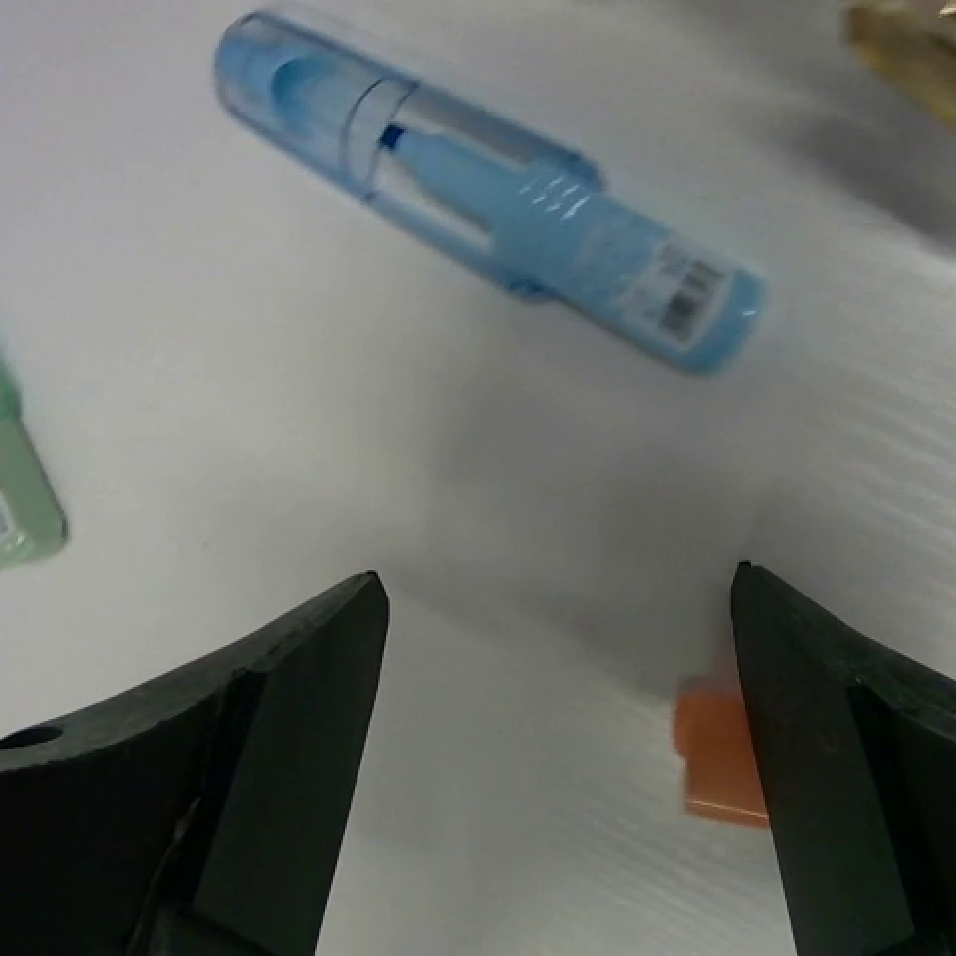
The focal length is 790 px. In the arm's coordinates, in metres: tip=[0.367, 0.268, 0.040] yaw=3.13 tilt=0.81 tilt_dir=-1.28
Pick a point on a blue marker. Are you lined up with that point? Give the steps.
Blue marker: pixel (492, 200)
Where the gripper would land if it went straight down: (576, 572)
Offset right in the picture ≈ -0.009 m
Offset up in the picture ≈ 0.070 m
Picture right, in the arm's axes = (cos(yaw), sin(yaw)) = (cos(3.13), sin(3.13)) = (-1.000, 0.012)
Picture up, in the arm's axes = (-sin(yaw), cos(yaw)) = (-0.012, -1.000)
Move = offset right × picture right + offset up × picture up = -0.009 × (-1.000, 0.012) + 0.070 × (-0.012, -1.000) = (0.008, -0.070) m
Target = tip + move = (0.367, 0.268) + (0.008, -0.070) = (0.375, 0.198) m
Distance to move = √(0.008² + (-0.070)²) = 0.070 m
Lined up (within 0.02 m)? 0.070 ≥ 0.02, so no
